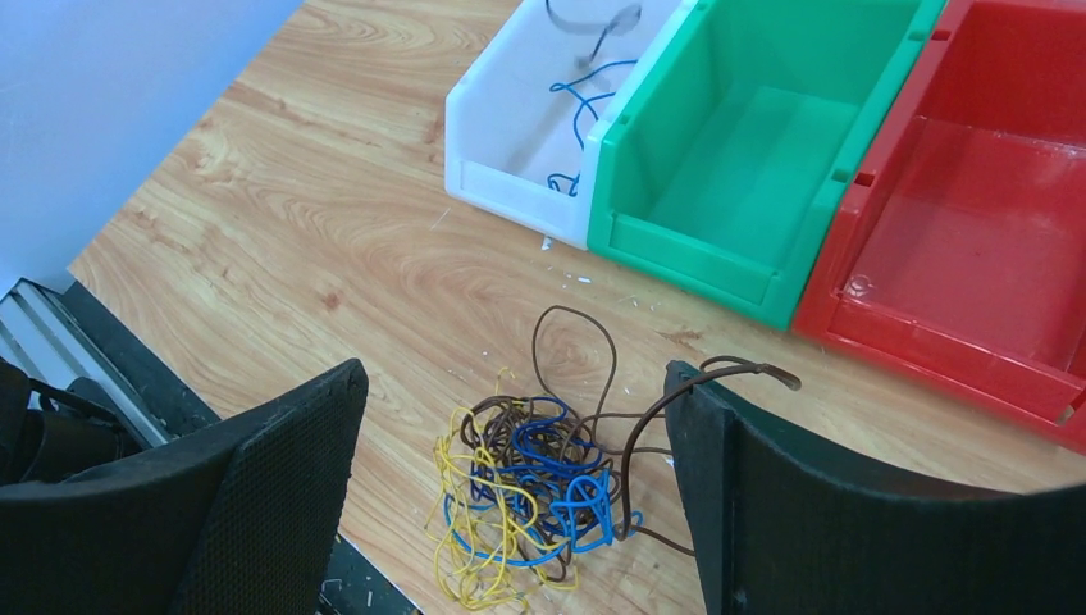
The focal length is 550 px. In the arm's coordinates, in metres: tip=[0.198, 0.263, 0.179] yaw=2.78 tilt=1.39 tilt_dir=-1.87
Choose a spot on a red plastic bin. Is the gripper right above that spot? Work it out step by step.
Red plastic bin: at (944, 294)
Going straight down, the gripper lands at: (628, 490)
Error right in the image ≈ 0.169 m
Error up in the image ≈ 0.087 m
Image right, in the arm's axes = (cos(yaw), sin(yaw)) = (cos(2.78), sin(2.78)) = (-0.935, 0.354)
Image up, in the arm's axes = (-sin(yaw), cos(yaw)) = (-0.354, -0.935)
Move = error right × image right + error up × image up = 0.169 × (-0.935, 0.354) + 0.087 × (-0.354, -0.935) = (-0.189, -0.022) m
Goal = tip + move = (0.198, 0.263) + (-0.189, -0.022) = (0.009, 0.241) m
Length of the move = √((-0.189)² + (-0.022)²) = 0.190 m
Lined up (within 0.02 m)? 0.190 ≥ 0.02, so no
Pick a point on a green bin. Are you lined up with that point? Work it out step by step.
Green bin: at (737, 141)
Going straight down, the gripper lands at: (628, 490)
Error right in the image ≈ 0.089 m
Error up in the image ≈ 0.214 m
Image right, in the arm's axes = (cos(yaw), sin(yaw)) = (cos(2.78), sin(2.78)) = (-0.935, 0.354)
Image up, in the arm's axes = (-sin(yaw), cos(yaw)) = (-0.354, -0.935)
Move = error right × image right + error up × image up = 0.089 × (-0.935, 0.354) + 0.214 × (-0.354, -0.935) = (-0.159, -0.169) m
Goal = tip + move = (0.198, 0.263) + (-0.159, -0.169) = (0.039, 0.094) m
Length of the move = √((-0.159)² + (-0.169)²) = 0.232 m
Lined up (within 0.02 m)? 0.232 ≥ 0.02, so no
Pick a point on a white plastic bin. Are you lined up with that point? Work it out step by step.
White plastic bin: at (510, 140)
Going straight down, the gripper lands at: (628, 490)
Error right in the image ≈ -0.065 m
Error up in the image ≈ 0.248 m
Image right, in the arm's axes = (cos(yaw), sin(yaw)) = (cos(2.78), sin(2.78)) = (-0.935, 0.354)
Image up, in the arm's axes = (-sin(yaw), cos(yaw)) = (-0.354, -0.935)
Move = error right × image right + error up × image up = -0.065 × (-0.935, 0.354) + 0.248 × (-0.354, -0.935) = (-0.027, -0.255) m
Goal = tip + move = (0.198, 0.263) + (-0.027, -0.255) = (0.171, 0.008) m
Length of the move = √((-0.027)² + (-0.255)²) = 0.256 m
Lined up (within 0.02 m)? 0.256 ≥ 0.02, so no
